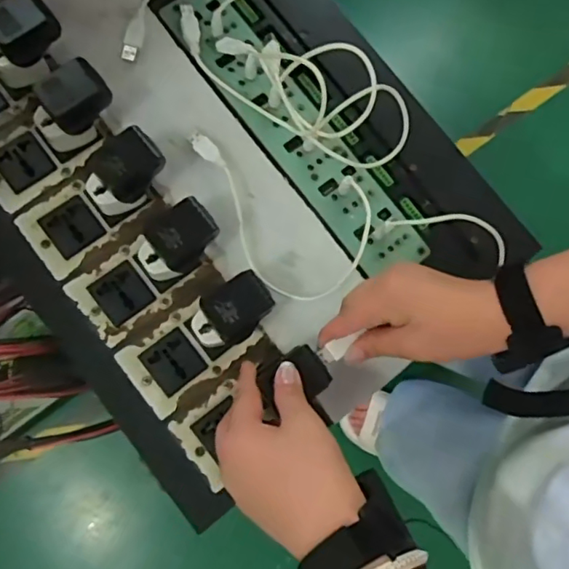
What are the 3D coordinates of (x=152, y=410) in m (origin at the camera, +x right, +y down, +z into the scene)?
(-0.105, 0.100, 0.447)

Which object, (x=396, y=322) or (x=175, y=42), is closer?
(x=396, y=322)

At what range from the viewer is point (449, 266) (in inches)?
19.72

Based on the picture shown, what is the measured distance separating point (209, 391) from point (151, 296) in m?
0.091

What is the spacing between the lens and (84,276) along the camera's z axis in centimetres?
46.0

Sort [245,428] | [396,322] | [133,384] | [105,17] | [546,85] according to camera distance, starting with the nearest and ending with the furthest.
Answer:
1. [245,428]
2. [396,322]
3. [133,384]
4. [105,17]
5. [546,85]

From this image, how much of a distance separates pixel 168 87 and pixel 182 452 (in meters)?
0.307

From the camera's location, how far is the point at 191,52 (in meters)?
0.505

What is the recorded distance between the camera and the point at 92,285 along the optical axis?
458 millimetres

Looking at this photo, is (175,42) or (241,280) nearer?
(241,280)

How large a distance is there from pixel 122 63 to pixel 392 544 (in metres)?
0.427

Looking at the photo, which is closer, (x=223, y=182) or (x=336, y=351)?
(x=336, y=351)

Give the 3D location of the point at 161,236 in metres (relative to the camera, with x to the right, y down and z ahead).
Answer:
(-0.090, -0.035, 0.416)

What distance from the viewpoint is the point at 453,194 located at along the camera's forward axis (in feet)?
1.672

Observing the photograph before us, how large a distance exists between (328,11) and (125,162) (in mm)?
252

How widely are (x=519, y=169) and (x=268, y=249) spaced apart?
1038 mm

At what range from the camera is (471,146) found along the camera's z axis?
1318 millimetres

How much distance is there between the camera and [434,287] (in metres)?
0.395

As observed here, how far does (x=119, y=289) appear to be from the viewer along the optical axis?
45.8 cm

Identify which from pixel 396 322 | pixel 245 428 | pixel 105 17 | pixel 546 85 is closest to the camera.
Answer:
pixel 245 428

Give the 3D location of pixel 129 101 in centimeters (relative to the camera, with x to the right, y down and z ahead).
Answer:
(-13.2, -15.6, 48.0)

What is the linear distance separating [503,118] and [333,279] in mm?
1089

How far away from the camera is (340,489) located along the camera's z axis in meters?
0.328
